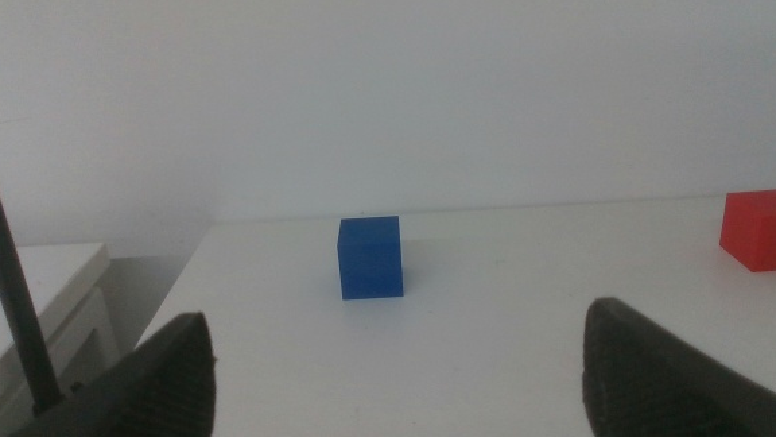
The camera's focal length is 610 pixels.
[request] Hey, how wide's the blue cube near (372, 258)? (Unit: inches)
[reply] 2.0 inches
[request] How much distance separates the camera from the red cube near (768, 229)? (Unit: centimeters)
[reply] 48.2 centimeters
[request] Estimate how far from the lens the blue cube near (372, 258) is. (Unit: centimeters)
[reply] 49.4 centimeters
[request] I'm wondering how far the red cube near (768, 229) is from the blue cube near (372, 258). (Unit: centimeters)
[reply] 31.2 centimeters
